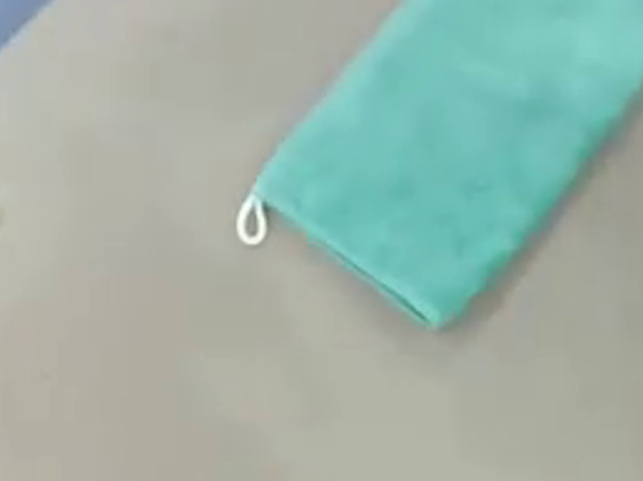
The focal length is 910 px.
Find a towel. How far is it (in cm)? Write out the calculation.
Pixel: (439, 153)
Edge pixels: (382, 30), (568, 186)
Apparent size = √((568 − 382)² + (186 − 30)²) = 243 px
Real size ≈ 17.5 cm
Depth = focal length × real size ÷ apparent size = 910 × 17.5 ÷ 243 = 65.5 cm
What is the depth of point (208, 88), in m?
0.63
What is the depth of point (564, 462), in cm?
58.2
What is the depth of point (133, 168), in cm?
62.9
